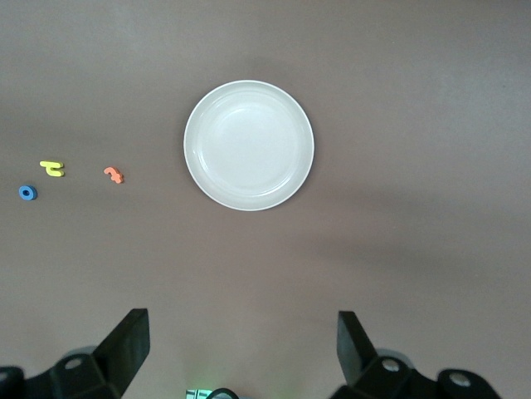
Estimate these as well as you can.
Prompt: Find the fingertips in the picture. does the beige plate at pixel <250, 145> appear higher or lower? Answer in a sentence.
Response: In the picture, the beige plate at pixel <250, 145> appears higher than the fingertips.

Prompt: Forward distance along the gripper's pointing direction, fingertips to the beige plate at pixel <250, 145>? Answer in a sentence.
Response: The forward offset of the beige plate at pixel <250, 145> from the gripper's fingertips along the tool axis is 36.1 cm.

